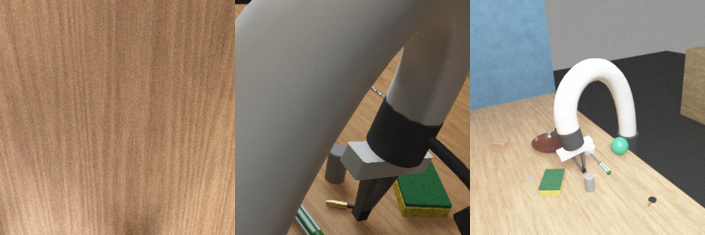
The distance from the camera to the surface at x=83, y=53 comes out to 96 mm.
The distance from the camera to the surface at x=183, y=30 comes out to 102 mm.
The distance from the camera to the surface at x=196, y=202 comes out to 138 mm.
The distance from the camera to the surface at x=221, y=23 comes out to 104 mm.
